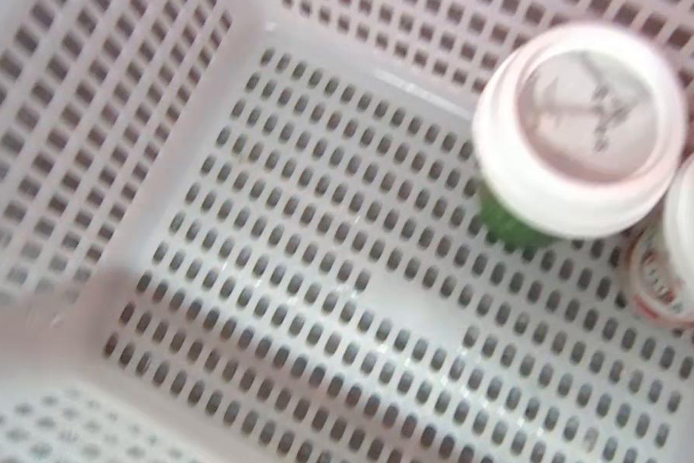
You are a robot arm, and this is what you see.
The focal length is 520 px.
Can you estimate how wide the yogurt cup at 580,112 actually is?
2.8 inches
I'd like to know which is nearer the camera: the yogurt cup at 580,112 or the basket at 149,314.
The yogurt cup
